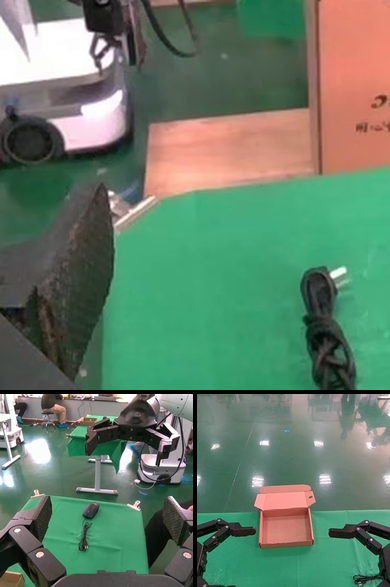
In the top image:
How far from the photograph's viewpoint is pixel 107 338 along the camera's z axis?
2.666 ft

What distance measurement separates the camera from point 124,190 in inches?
89.21

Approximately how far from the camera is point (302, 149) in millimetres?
2210

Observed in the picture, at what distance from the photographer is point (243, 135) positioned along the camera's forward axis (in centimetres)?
234.0

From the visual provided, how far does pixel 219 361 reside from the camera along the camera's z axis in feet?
2.51

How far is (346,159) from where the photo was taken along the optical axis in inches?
70.26

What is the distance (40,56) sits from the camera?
238.2 centimetres

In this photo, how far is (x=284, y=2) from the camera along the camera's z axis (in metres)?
2.32

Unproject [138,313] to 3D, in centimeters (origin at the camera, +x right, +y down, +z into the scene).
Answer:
(-5.9, 13.0, 84.1)

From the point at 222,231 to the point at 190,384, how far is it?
0.24m

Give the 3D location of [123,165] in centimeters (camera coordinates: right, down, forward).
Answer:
(-21.4, -9.4, 237.3)

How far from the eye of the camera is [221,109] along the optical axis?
8.377 ft

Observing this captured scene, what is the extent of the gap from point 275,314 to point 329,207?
0.20 metres

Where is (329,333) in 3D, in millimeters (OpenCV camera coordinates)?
(138, 140, 744)
